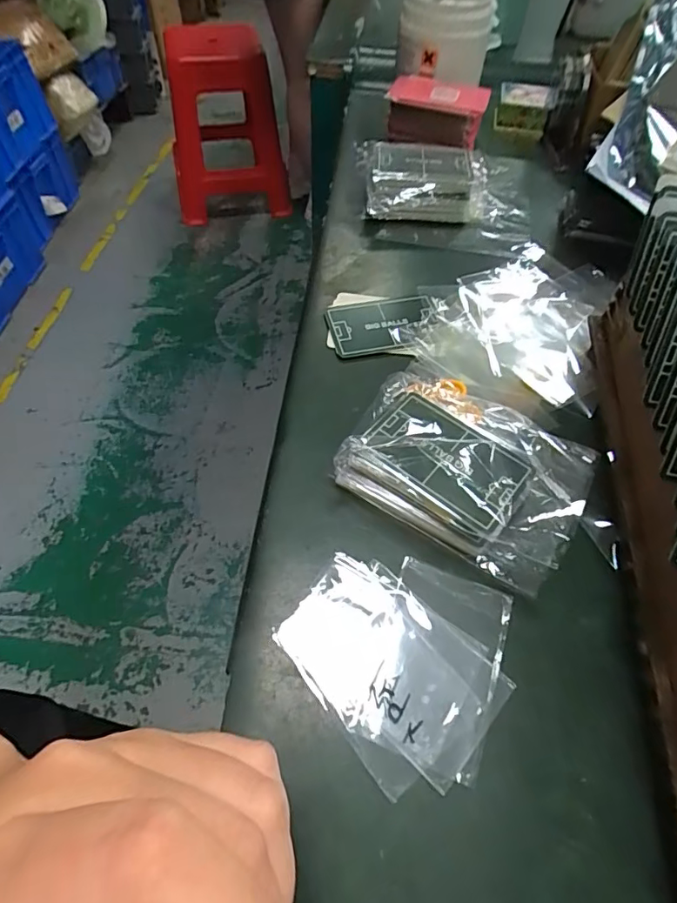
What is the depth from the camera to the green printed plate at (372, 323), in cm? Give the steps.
Edge pixels: (325, 323), (432, 307)
Physical size across the view ~ 7.9 cm
Size in pixels = sqrt((432 - 325)**2 + (323 - 307)**2) = 108 px
Focal length ~ 500 px
Depth = focal length * physical size / size in pixels = 500 * 7.9 / 108 = 36.6 cm
